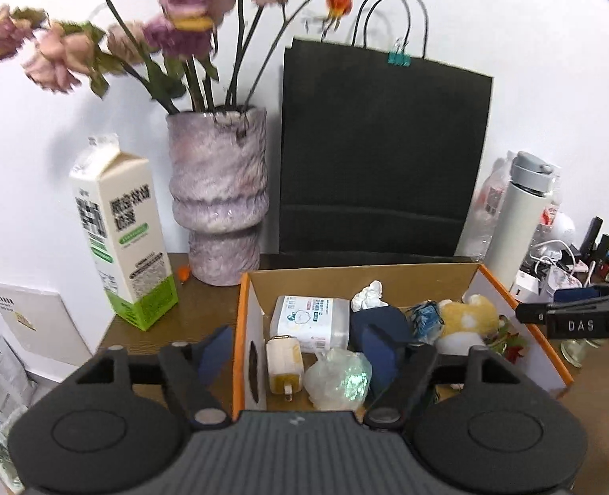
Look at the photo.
Tell me how far into the scene the shiny plastic bag at column 338, row 378 sits, measured from the camera.
234 mm.
please estimate depth for the yellow plush toy at column 467, row 318
295 mm.
Pick the nearer of the spot at pixel column 282, row 159 and the orange-edged cardboard box at column 242, row 308.
The orange-edged cardboard box at column 242, row 308.
How far into the scene is the purple vase at column 218, row 197, counting from the camera?
327 mm.
Calculate the distance from the purple vase at column 218, row 197 to the crumpled tissue at column 367, row 295.
210 mm.
How much distance separates the camera from the milk carton at column 123, row 237?
265 mm.
Work out which of the spot at pixel column 314, row 473 and the black paper bag at column 381, row 157 is closer to the camera.
The spot at pixel column 314, row 473.
